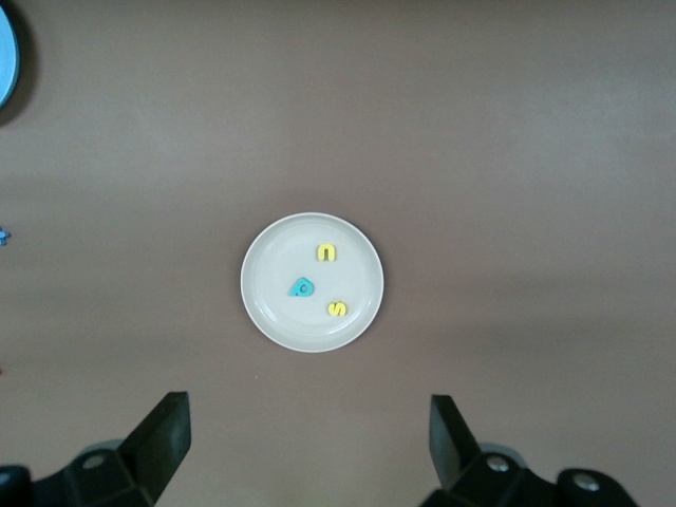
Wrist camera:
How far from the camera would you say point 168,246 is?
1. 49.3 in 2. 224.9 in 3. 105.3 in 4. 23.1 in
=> 4
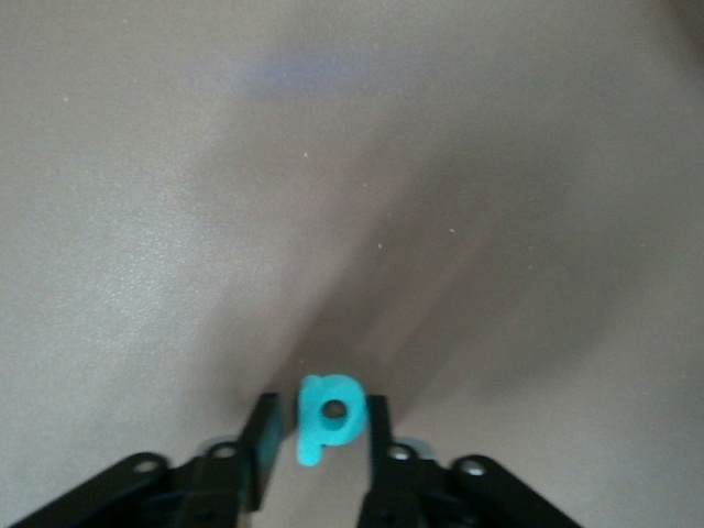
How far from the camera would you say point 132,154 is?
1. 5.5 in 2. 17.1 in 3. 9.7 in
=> 1
